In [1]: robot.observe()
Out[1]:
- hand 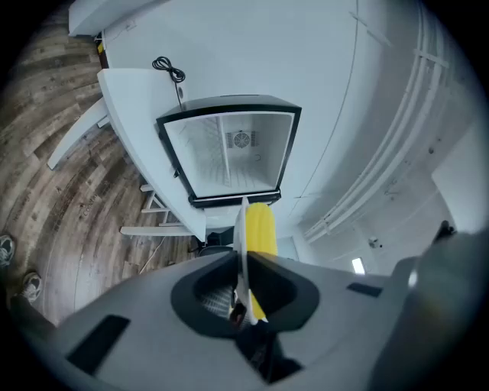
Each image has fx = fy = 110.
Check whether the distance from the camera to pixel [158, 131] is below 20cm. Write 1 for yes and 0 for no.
0

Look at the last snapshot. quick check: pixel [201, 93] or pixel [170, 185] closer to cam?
pixel [170, 185]

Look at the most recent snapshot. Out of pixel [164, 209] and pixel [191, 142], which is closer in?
pixel [191, 142]

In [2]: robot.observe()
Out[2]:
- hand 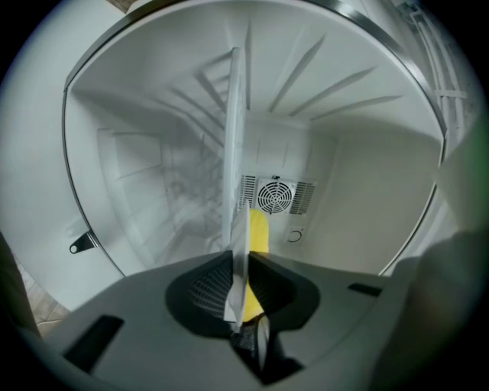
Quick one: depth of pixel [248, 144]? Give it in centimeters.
22.3cm

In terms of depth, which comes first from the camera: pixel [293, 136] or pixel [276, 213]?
pixel [293, 136]

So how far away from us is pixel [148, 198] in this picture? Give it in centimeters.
18.0cm

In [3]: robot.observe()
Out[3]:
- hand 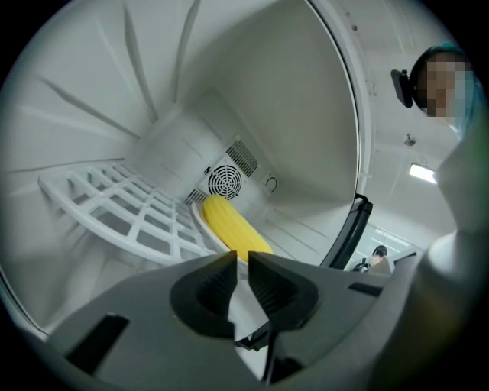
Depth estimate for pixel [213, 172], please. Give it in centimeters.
22.7cm

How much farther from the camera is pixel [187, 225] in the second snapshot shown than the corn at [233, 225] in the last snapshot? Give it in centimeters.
15.9cm

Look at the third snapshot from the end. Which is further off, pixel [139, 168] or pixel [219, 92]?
pixel [219, 92]

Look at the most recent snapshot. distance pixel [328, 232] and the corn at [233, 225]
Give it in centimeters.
21.8cm

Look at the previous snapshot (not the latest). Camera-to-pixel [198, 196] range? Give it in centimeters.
27.6cm

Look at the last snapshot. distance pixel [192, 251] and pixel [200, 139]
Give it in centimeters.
19.1cm

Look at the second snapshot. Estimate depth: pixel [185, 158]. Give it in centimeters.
23.6cm

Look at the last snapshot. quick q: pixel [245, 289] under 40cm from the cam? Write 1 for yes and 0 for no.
1

